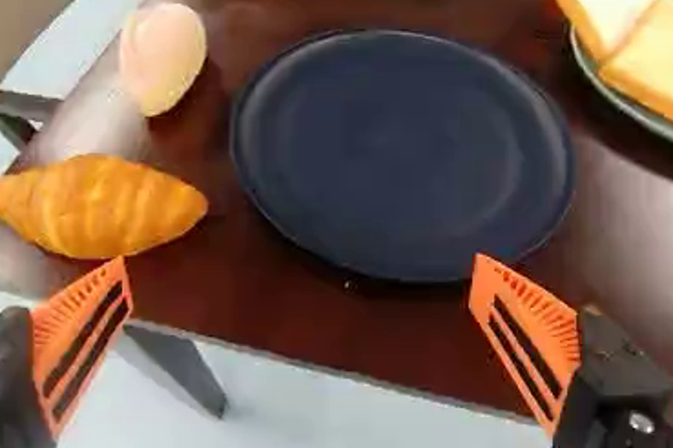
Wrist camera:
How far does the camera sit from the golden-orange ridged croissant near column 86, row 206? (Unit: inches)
10.3 in
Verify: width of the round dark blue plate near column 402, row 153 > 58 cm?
No
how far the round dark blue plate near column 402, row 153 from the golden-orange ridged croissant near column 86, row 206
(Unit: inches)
8.7 in
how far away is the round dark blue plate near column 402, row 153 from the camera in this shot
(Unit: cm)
33.3 cm
